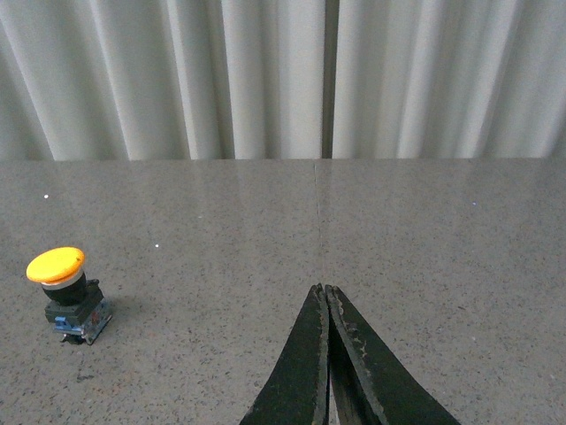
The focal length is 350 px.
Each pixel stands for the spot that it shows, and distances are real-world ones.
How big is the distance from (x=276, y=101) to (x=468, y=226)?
1.205 ft

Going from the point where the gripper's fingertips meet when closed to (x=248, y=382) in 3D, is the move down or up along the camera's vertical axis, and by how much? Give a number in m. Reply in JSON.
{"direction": "down", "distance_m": 0.101}

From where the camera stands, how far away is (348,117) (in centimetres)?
60.1

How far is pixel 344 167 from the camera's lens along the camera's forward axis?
59.9 cm

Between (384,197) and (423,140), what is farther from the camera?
(423,140)

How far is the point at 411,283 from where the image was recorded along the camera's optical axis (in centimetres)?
35.2

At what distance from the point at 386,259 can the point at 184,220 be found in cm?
25.6

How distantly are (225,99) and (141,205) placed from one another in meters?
0.25

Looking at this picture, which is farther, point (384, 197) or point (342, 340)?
point (384, 197)

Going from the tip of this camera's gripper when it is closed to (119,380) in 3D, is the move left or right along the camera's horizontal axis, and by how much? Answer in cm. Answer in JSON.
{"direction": "left", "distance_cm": 13.2}

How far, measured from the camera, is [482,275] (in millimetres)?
359

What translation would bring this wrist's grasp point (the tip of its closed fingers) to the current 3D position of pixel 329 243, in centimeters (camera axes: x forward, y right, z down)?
(31.1, 4.6, 0.9)

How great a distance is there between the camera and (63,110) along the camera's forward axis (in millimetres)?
622

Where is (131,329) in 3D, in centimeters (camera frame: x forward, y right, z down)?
(30.6, -13.3, 9.9)

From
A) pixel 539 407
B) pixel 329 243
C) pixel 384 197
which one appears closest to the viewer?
pixel 539 407

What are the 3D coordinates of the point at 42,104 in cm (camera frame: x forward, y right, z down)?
(60.6, -41.8, -19.4)

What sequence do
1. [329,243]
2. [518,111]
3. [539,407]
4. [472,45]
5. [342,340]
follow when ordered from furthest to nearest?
[518,111]
[472,45]
[329,243]
[539,407]
[342,340]

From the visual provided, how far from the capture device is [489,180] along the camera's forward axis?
1.804 ft

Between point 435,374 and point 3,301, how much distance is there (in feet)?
1.30

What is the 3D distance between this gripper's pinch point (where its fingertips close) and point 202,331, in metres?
0.23

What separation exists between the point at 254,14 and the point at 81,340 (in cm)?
49.5

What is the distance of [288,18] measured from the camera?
20.96 inches

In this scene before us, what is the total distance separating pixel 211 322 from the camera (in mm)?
312

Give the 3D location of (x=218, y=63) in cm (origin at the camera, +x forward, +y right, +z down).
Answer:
(59.1, -10.9, -25.8)

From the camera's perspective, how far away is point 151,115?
63.7 cm

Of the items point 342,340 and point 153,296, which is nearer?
point 342,340
